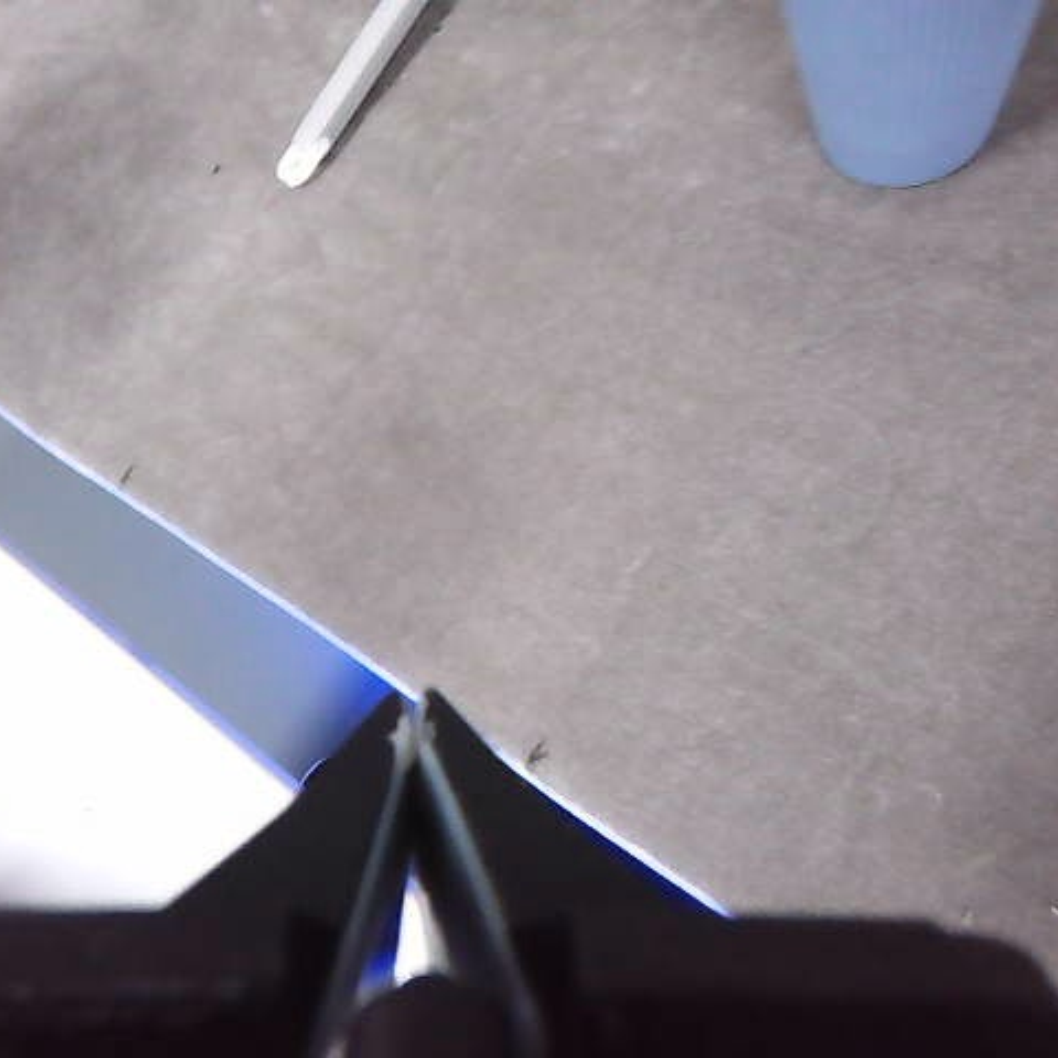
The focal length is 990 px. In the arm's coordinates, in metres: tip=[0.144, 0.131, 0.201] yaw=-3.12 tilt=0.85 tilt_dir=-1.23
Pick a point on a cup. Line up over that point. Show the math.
Cup: pixel (907, 87)
Spot straight below the gripper: (626, 864)
Offset right in the picture ≈ 0.108 m
Offset up in the picture ≈ 0.208 m
Picture right, in the arm's axes = (cos(yaw), sin(yaw)) = (cos(-3.12), sin(-3.12)) = (-1.000, -0.022)
Picture up, in the arm's axes = (-sin(yaw), cos(yaw)) = (0.022, -1.000)
Move = offset right × picture right + offset up × picture up = 0.108 × (-1.000, -0.022) + 0.208 × (0.022, -1.000) = (-0.103, -0.210) m
Target = tip + move = (0.144, 0.131) + (-0.103, -0.210) = (0.041, -0.079) m
Length of the move = √((-0.103)² + (-0.210)²) = 0.234 m
Lined up to begin with (within 0.02 m)? 0.234 ≥ 0.02, so no
